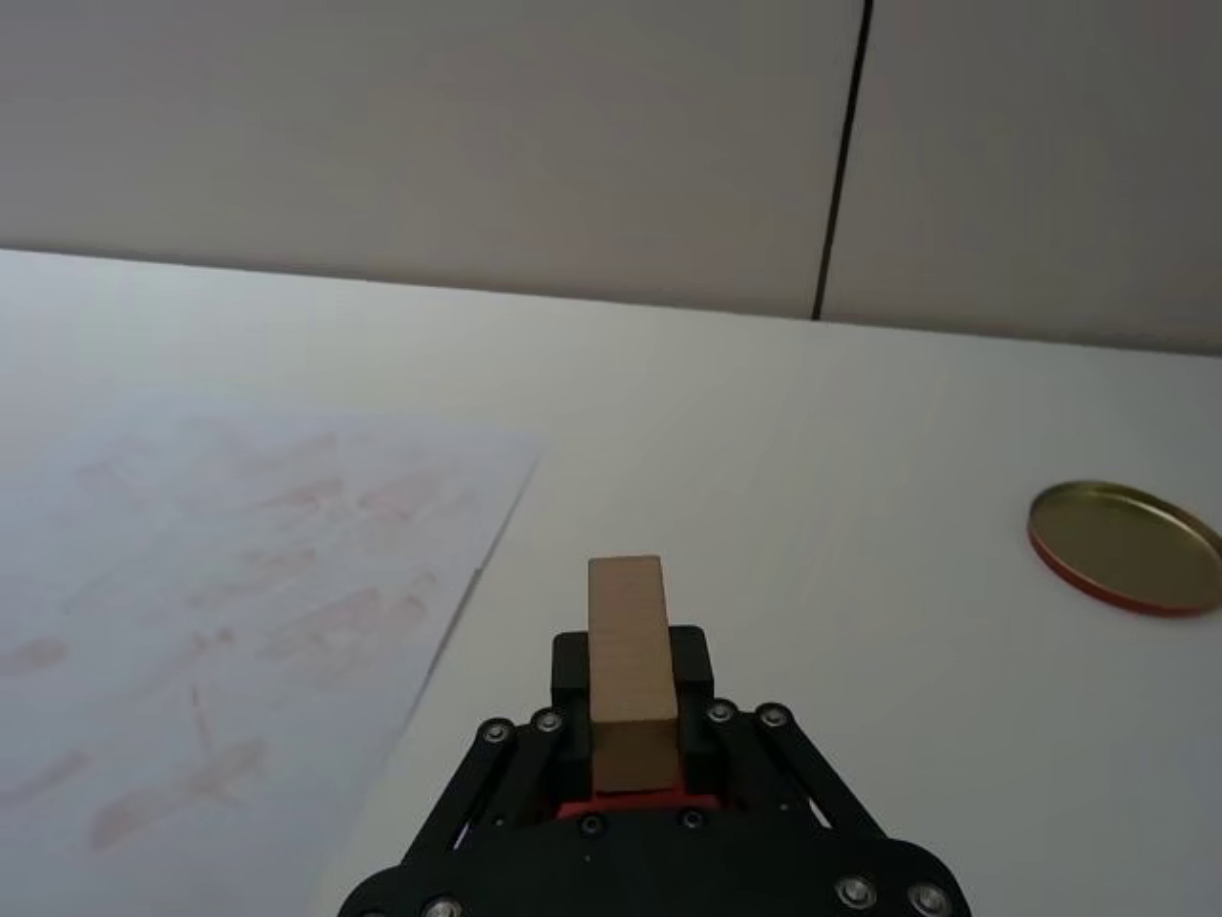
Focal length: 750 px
Of the small tan wooden block and the round gold lid, the more remote from the camera is the round gold lid.
The real width of the small tan wooden block is roughly 1.8 cm.
The longest measurement of the small tan wooden block is around 5.1 cm.
